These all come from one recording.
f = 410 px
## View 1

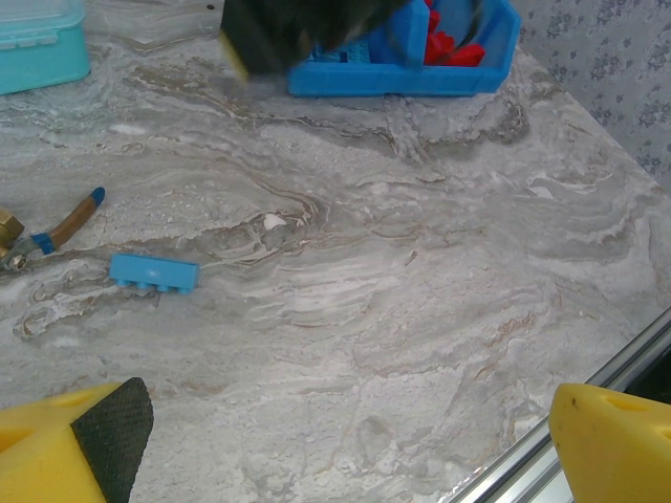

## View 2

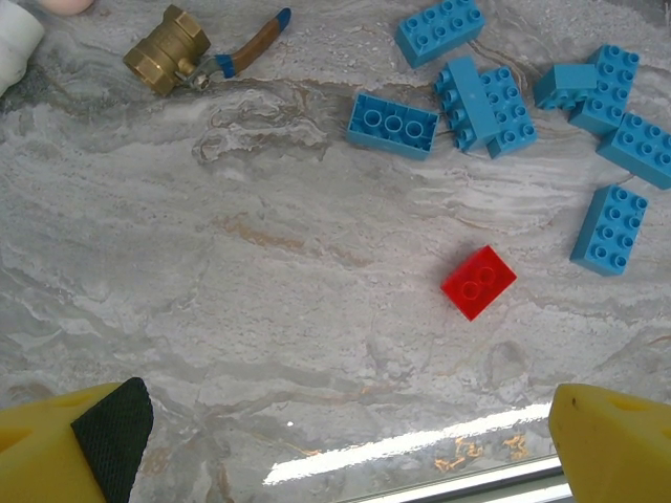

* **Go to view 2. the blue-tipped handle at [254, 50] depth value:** 32 centimeters.
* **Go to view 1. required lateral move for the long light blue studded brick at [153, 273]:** Left.
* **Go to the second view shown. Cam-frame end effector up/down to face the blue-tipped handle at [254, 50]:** Up.
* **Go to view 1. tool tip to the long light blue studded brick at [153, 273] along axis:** 21 centimeters.
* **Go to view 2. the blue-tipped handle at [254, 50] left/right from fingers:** Left by 7 centimeters.
